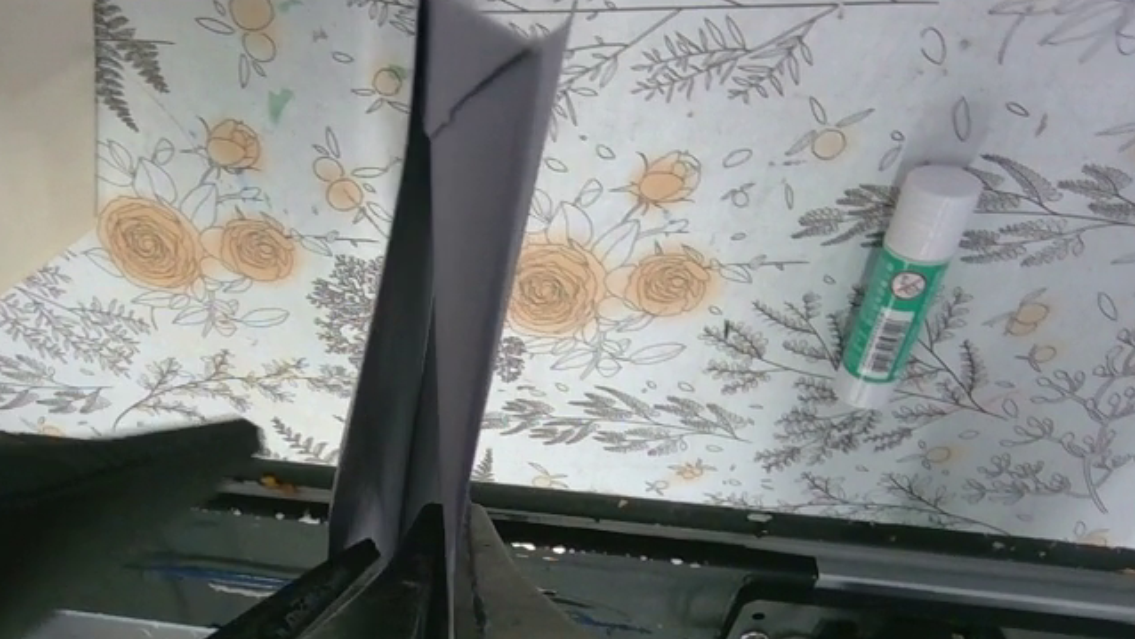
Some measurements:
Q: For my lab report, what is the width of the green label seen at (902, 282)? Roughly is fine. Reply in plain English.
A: It measures about 2 centimetres.
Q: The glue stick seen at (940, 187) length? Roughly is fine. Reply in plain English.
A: Maybe 8 centimetres.
